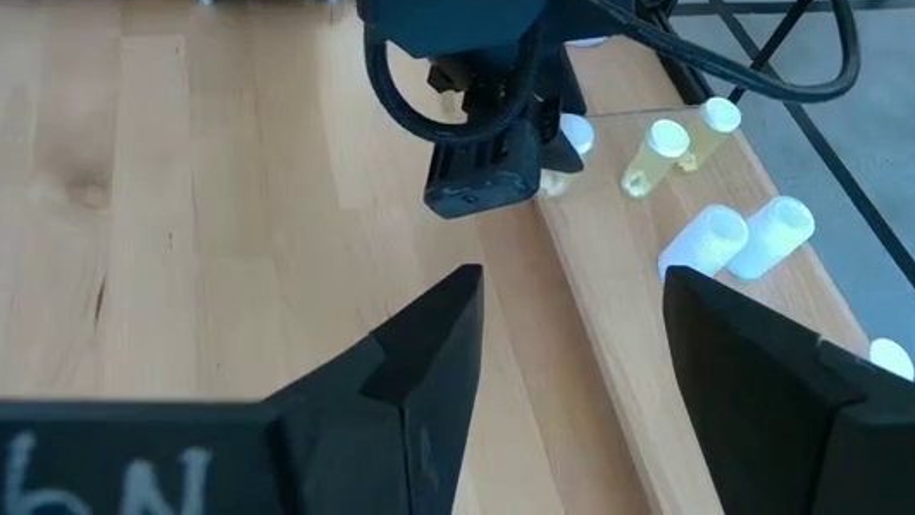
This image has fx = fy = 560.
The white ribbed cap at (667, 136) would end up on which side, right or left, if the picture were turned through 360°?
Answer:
Right.
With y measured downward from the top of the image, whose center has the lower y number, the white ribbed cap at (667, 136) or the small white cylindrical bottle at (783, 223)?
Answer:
The white ribbed cap.
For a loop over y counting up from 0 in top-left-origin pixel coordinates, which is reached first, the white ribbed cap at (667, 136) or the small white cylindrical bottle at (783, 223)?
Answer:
The white ribbed cap.
